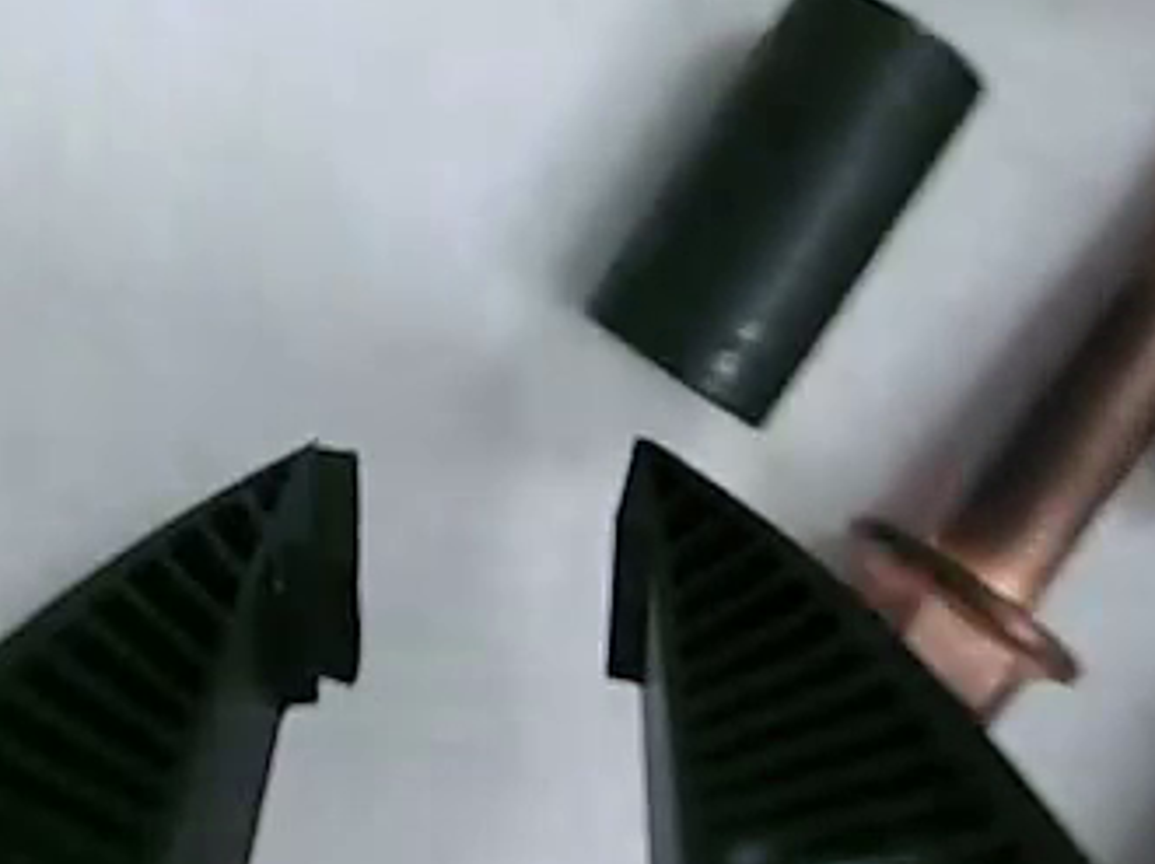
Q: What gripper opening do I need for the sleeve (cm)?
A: Approximately 1.7 centimeters.
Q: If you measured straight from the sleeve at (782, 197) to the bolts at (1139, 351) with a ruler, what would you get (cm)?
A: Approximately 3.3 centimeters.
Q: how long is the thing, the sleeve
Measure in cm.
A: Approximately 3.5 centimeters.
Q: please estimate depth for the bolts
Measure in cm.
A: Approximately 13.2 centimeters.
